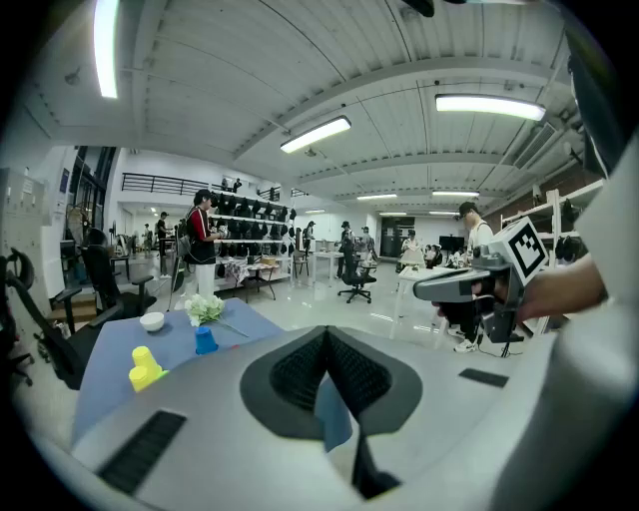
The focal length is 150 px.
| point (198, 344) observed depth | 33 centimetres |
| Distance (point (278, 253), point (384, 241)) | 340 centimetres |
| range to point (293, 318) | 193 centimetres |
